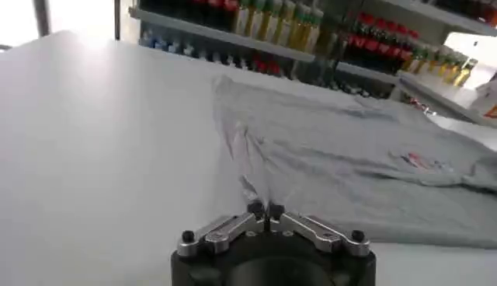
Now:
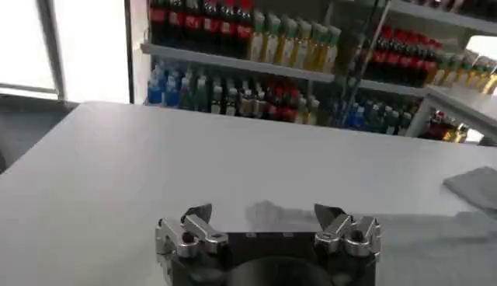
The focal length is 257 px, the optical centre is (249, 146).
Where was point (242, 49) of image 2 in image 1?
[228, 22]
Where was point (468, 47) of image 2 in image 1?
[446, 44]
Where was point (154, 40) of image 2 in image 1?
[143, 6]
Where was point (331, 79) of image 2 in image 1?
[312, 59]
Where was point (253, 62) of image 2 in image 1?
[238, 36]
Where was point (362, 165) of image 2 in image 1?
[308, 106]
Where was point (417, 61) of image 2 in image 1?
[394, 49]
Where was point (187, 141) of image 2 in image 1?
[154, 70]
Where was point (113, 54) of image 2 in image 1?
[103, 21]
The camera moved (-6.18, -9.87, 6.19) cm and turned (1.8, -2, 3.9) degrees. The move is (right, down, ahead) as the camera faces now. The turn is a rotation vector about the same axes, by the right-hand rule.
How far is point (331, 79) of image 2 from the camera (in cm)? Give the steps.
Same point in image 1: (312, 59)
Lens distortion: small
Corrected for the turn = (312, 59) rotated by (-1.8, 2, -3.9) degrees = (315, 63)
Shift in x = 315 - 331 = -16 px
Pixels from centre = 315 - 249 = 66 px
Depth = (focal length × move right - pixels from centre × move ahead) / shift = (257 × (-6.18) - 66 × 6.19) / (-16) = (-1588.26 - 408.54) / (-16) = -1996.8 / (-16) = 124.8 cm
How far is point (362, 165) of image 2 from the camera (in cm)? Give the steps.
Same point in image 1: (308, 106)
Lens distortion: small
Corrected for the turn = (308, 106) rotated by (-1.8, 2, -3.9) degrees = (315, 110)
Shift in y = 110 - 165 = -55 px
Pixels from centre = 110 - 146 = -36 px
Depth = (focal length × move down - pixels from centre × move ahead) / shift = (257 × (-9.87) - (-36) × 6.19) / (-55) = (-2536.59 - (-222.84)) / (-55) = -2313.75 / (-55) = 42.1 cm
